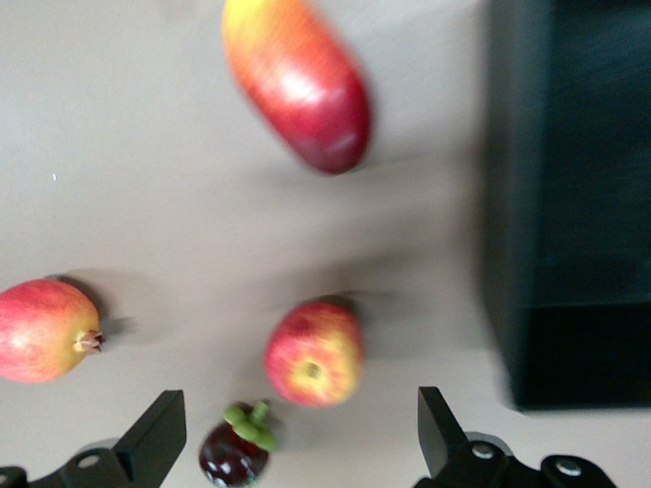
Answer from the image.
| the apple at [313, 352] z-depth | 26.7 cm. |
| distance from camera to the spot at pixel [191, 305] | 33.1 cm. |
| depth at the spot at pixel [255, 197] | 29.2 cm. |
